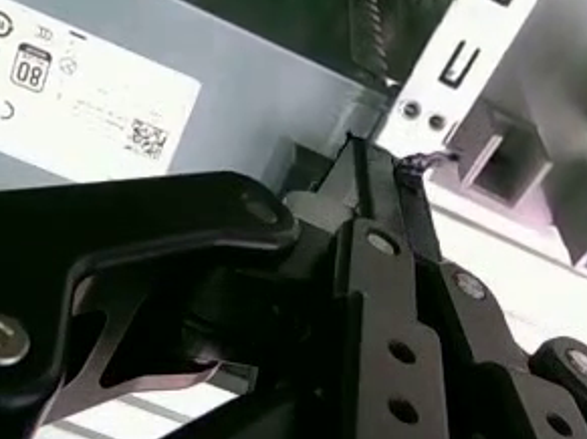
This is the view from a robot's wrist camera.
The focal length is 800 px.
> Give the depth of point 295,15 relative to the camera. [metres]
0.23 metres
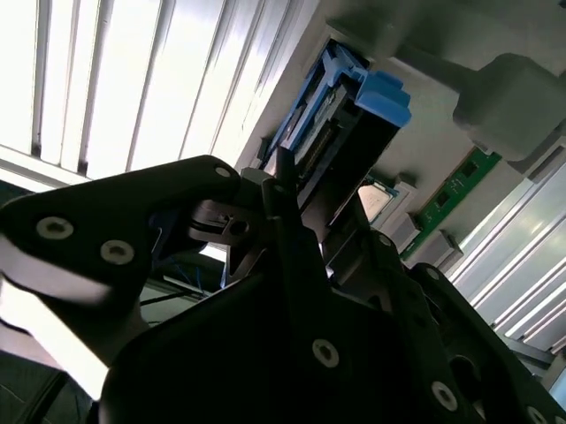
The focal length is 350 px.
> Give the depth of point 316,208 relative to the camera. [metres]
0.14 metres
